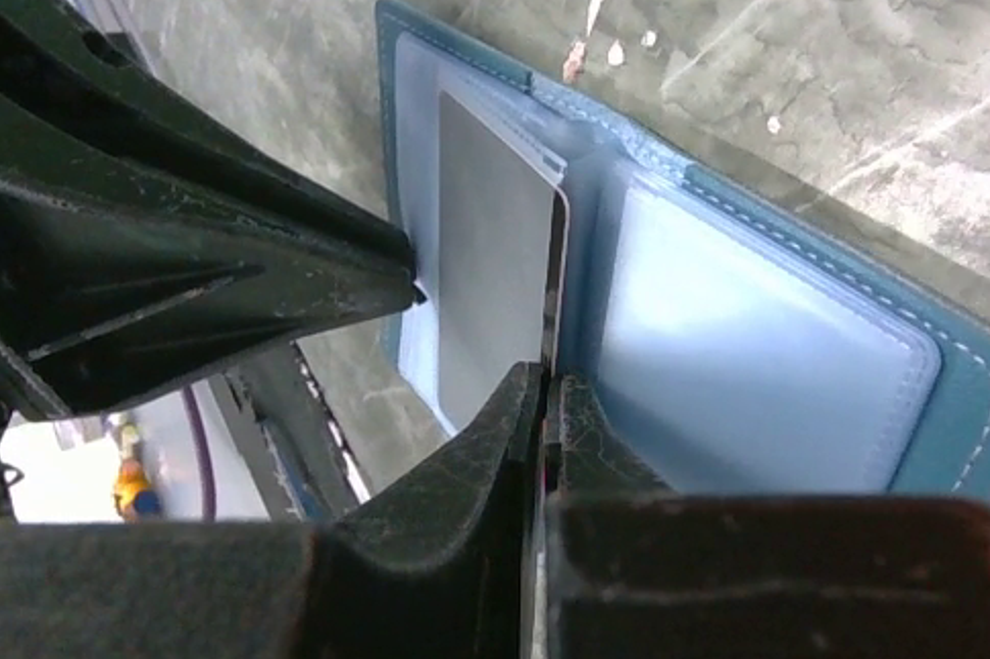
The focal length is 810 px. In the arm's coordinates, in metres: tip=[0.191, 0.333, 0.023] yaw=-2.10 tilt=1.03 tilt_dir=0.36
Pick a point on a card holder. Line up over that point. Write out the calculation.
Card holder: pixel (764, 360)
Where the gripper would land: (615, 357)
Gap right in the picture ≈ 0.040 m
Gap up in the picture ≈ 0.014 m
Picture right, in the arm's axes = (cos(yaw), sin(yaw)) = (cos(-2.10), sin(-2.10)) = (-0.505, -0.863)
Picture up, in the arm's axes = (-sin(yaw), cos(yaw)) = (0.863, -0.505)
Move = gap right * picture right + gap up * picture up = 0.040 * (-0.505, -0.863) + 0.014 * (0.863, -0.505) = (-0.008, -0.042) m
Goal = tip + move = (0.191, 0.333) + (-0.008, -0.042) = (0.183, 0.291) m
Length of the move = sqrt((-0.008)^2 + (-0.042)^2) = 0.043 m
Already lined up (within 0.02 m)? 0.043 >= 0.02, so no
